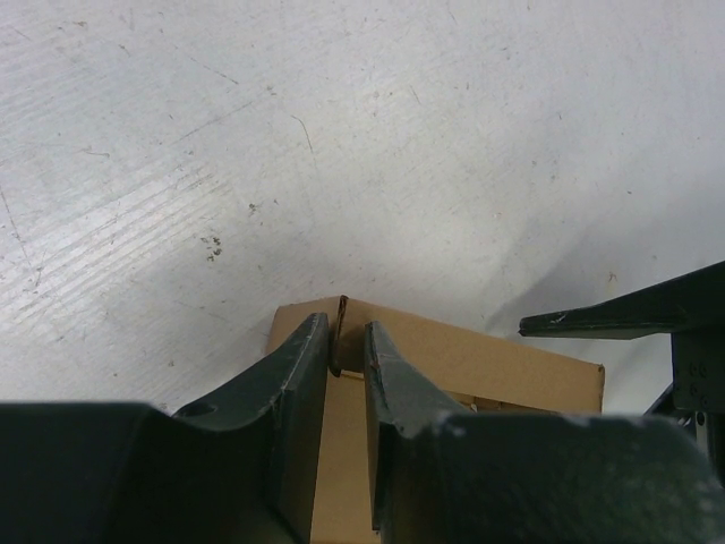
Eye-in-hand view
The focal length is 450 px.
the point at x=120, y=195 vs the point at x=397, y=93 nearer camera:
point at x=120, y=195
sensor-to-point at x=255, y=278 distance (cm):
21.5
the point at x=342, y=102 depth value (cm):
22.9
range to the point at x=295, y=231 (cm):
22.2
which nearer the point at x=654, y=115 or the point at x=202, y=58:
point at x=202, y=58
